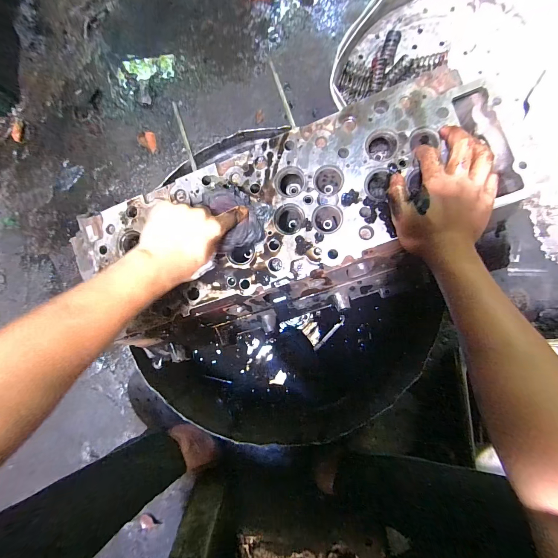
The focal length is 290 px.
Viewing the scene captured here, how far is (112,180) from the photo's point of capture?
0.762 m

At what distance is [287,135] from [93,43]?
0.795 meters

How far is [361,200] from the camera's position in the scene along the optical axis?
0.372m

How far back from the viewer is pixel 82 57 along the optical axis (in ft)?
2.608

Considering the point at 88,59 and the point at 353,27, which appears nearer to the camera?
the point at 353,27

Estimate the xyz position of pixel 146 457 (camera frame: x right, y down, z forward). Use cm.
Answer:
(-25.6, 34.4, 55.4)

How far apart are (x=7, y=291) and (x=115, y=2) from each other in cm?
84.9

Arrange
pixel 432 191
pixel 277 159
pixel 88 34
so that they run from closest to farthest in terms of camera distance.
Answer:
pixel 432 191 < pixel 277 159 < pixel 88 34

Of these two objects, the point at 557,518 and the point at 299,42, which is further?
the point at 299,42

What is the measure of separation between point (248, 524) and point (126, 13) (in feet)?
4.465

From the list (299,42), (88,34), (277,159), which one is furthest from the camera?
(88,34)

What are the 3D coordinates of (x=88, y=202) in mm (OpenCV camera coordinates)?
(-517, -206, 777)

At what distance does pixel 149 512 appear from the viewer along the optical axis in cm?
71.6

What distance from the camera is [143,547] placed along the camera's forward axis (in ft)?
2.372

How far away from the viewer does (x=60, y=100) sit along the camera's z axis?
0.800m

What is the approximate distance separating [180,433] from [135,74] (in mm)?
894

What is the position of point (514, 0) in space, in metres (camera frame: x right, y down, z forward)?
(0.473, -0.560, 0.577)

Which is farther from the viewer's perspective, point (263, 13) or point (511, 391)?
point (263, 13)

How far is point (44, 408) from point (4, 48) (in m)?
1.087

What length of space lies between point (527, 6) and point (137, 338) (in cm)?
97.6

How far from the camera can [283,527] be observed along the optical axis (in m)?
0.685

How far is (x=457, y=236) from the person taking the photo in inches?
12.60

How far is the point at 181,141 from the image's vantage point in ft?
2.437
